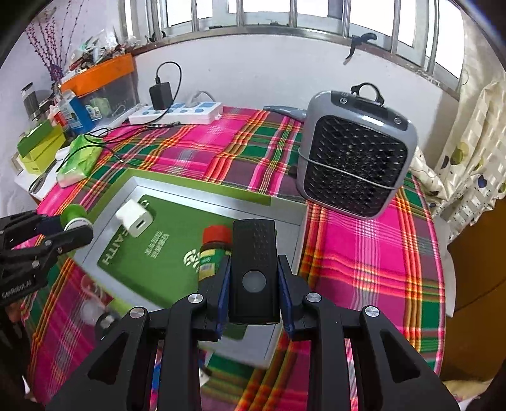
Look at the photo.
(1) More than 50 mm wide: is that true of the black remote @ <253, 269>? Return JSON.
Solution: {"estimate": false}
(2) what is distance of the black remote @ <253, 269> to the camera
Use mm. No need to be exact. Return JSON.
Solution: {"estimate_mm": 106}
(3) Estimate the true distance between the grey fan heater @ <355, 155> and the bottle @ <215, 249>. Use mm. No need to be exact. Return JSON.
Solution: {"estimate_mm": 149}
